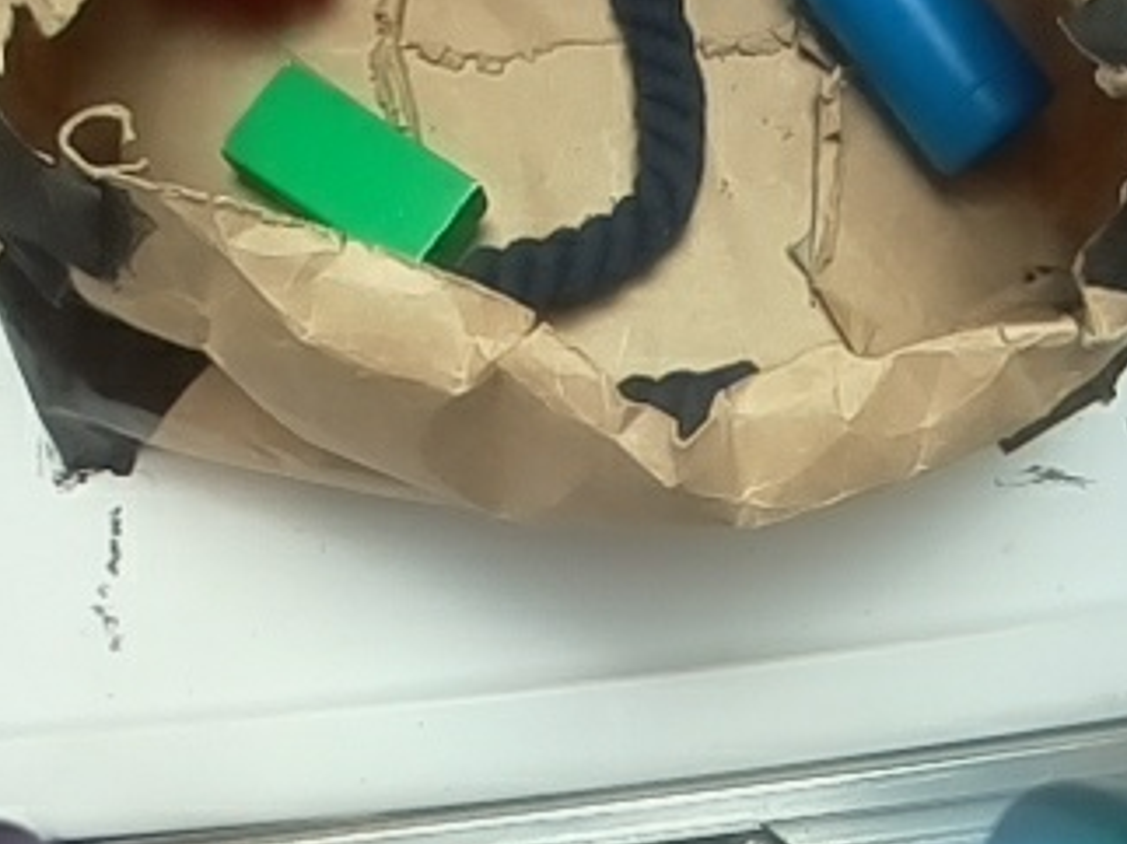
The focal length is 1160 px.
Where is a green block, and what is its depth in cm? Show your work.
Location: (355, 159)
Endpoints: (248, 109), (470, 244)
Span in the image = sqrt((470 - 248)**2 + (244 - 109)**2) = 260 px
Actual span ~ 6.4 cm
Depth = focal length * actual span / span in the image = 1160 * 6.4 / 260 = 28.6 cm
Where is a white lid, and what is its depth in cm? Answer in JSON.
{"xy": [593, 628], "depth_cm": 31.1}
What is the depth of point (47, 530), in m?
0.320
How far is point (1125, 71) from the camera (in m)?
0.195
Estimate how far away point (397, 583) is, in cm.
31.5
